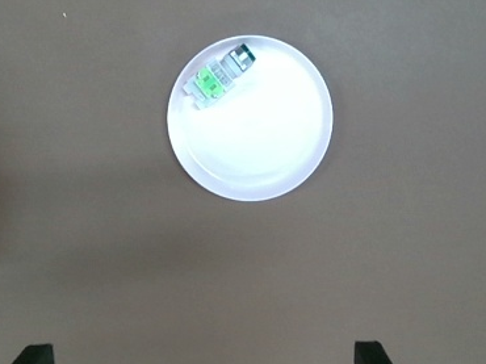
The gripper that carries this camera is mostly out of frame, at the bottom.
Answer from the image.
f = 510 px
### Q: how far are the fingertips from the plate seen at x=251, y=146? Give it in m.
About 0.433 meters

